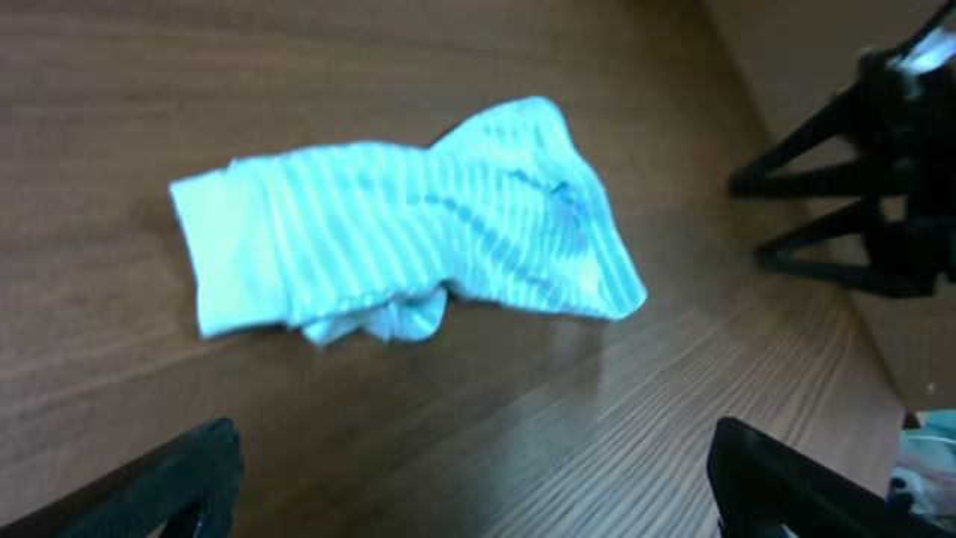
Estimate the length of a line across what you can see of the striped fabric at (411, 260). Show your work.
Physical size ≈ 9.8 cm
Edge pixels: (387, 143), (428, 336)
Apparent size = √((428 − 387)² + (336 − 143)²) = 197 px
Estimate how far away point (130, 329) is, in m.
0.176
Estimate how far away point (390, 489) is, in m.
0.213
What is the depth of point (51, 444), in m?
0.153
